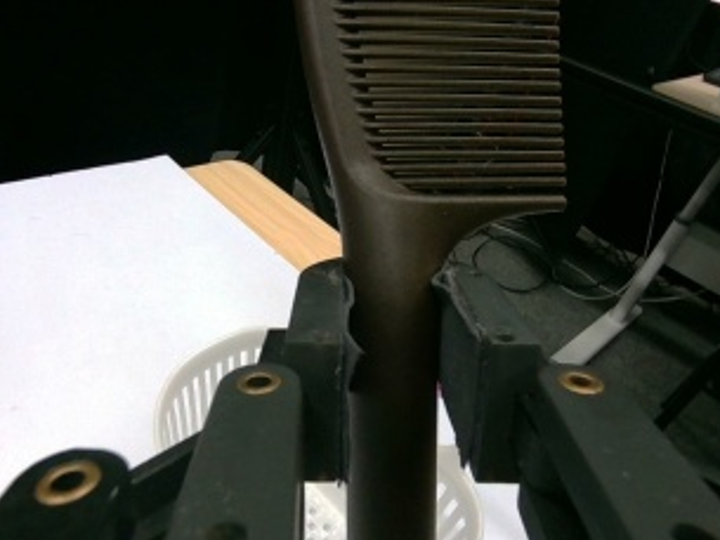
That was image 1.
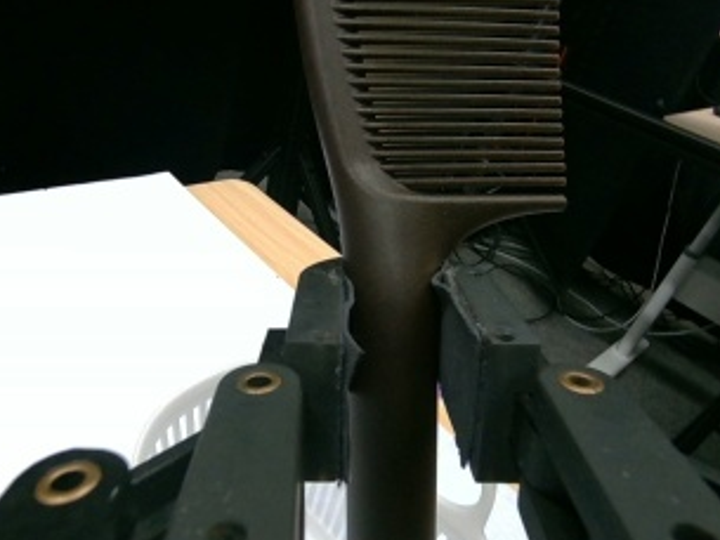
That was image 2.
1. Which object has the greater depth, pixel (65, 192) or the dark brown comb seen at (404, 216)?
It's pixel (65, 192).
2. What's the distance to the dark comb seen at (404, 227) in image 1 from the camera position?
Around 8.0 centimetres.
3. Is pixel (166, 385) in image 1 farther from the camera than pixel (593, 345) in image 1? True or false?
False.
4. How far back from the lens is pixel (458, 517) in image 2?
I'd say 18.9 centimetres.
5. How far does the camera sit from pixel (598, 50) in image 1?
140.2 centimetres or so.
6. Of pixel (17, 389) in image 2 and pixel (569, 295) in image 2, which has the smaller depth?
It looks like pixel (17, 389) in image 2 is nearer.
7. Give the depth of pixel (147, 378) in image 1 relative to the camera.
It's roughly 32.5 centimetres from the lens.
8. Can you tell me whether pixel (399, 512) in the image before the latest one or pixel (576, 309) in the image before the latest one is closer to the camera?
Pixel (399, 512) in the image before the latest one sits closer.
